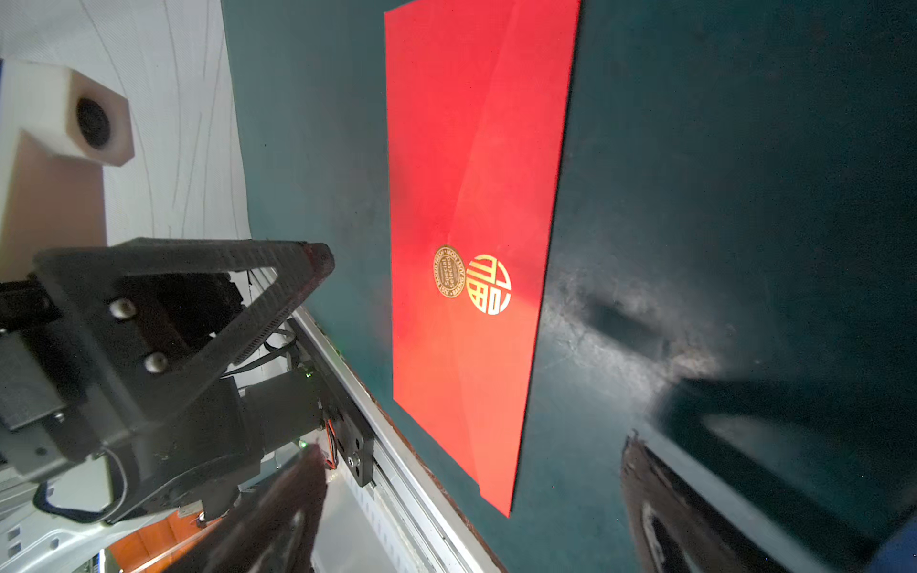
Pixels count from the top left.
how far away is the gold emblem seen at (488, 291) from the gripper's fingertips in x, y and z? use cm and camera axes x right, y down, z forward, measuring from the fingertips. (0.9, -4.6, 5.1)
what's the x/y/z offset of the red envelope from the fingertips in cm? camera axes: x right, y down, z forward (0.4, -13.3, 3.2)
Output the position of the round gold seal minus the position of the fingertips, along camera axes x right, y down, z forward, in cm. (-1.0, -6.0, 6.8)
